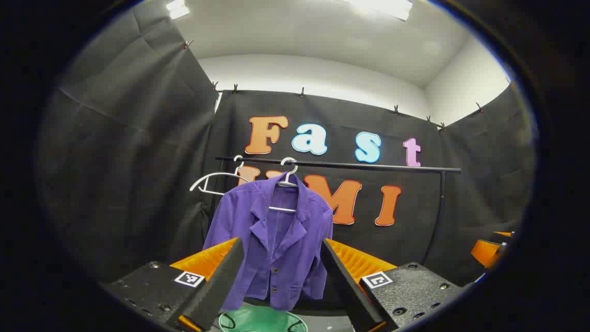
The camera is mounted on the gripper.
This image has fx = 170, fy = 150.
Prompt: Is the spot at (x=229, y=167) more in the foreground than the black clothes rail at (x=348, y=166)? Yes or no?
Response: No.

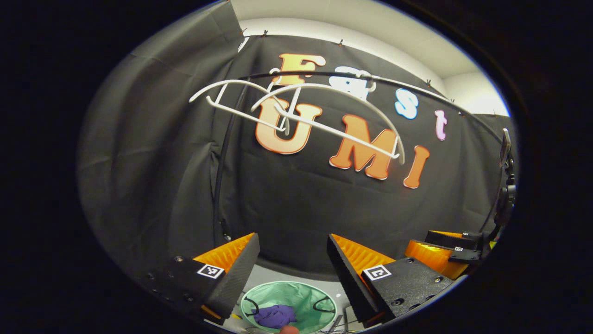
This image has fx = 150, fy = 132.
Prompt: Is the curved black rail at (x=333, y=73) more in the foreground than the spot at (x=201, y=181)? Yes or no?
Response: Yes.

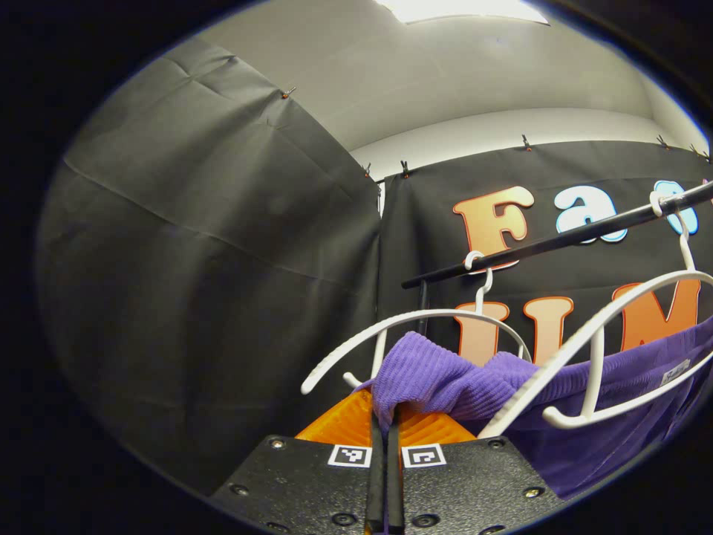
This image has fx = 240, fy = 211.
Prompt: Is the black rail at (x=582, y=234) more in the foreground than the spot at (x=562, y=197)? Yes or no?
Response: Yes.

